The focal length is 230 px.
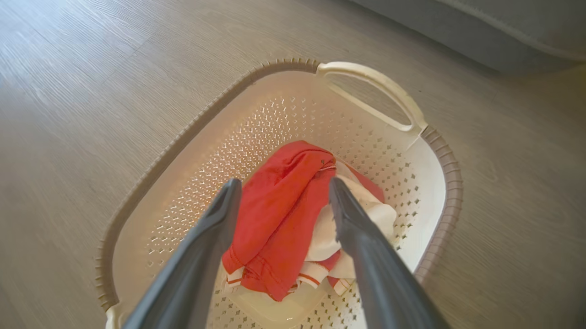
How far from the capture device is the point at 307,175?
270 mm

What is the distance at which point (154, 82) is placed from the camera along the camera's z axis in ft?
1.482

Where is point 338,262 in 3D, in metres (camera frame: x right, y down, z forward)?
(0.054, 0.123, 0.259)

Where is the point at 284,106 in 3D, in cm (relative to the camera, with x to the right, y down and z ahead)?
(-0.8, -6.2, 27.1)

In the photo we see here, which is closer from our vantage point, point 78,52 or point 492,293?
point 492,293

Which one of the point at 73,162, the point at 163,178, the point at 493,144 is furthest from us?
the point at 73,162

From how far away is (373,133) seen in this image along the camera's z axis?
9.08 inches

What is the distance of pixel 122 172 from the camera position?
39.7 cm

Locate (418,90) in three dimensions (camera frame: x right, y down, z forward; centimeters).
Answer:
(22.1, -11.8, 38.7)

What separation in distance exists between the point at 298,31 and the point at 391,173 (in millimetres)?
357

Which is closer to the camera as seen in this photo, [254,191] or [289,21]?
[254,191]

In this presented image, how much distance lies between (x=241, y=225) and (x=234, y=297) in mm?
117

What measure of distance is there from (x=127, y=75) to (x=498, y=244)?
725mm

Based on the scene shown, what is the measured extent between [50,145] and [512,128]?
86.0cm

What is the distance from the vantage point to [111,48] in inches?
19.70

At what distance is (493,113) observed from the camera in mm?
362

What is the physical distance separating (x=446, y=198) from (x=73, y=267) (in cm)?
54.3

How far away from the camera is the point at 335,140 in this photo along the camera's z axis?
28.7 centimetres

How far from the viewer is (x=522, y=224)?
0.999 feet

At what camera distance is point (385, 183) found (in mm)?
263

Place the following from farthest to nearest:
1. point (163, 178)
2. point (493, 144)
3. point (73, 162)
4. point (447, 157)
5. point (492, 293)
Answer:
point (73, 162)
point (493, 144)
point (492, 293)
point (163, 178)
point (447, 157)

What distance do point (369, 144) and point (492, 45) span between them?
0.232 metres

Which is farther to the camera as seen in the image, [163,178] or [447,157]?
[163,178]
